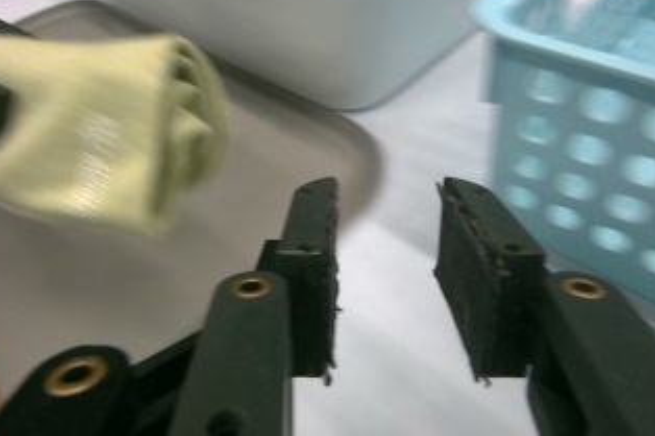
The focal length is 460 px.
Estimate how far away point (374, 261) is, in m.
0.17
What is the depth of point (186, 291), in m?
0.17
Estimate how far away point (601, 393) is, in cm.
4.9
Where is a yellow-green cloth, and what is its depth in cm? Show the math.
Location: (111, 138)
Endpoints: (67, 221), (69, 43)
Size in pixels = √((69 - 67)² + (221 - 43)²) = 178 px
Actual size ≈ 4.9 cm
Depth = focal length × actual size / size in pixels = 460 × 4.9 / 178 = 12.7 cm
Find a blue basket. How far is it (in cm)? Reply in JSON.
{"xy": [641, 86], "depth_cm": 10.3}
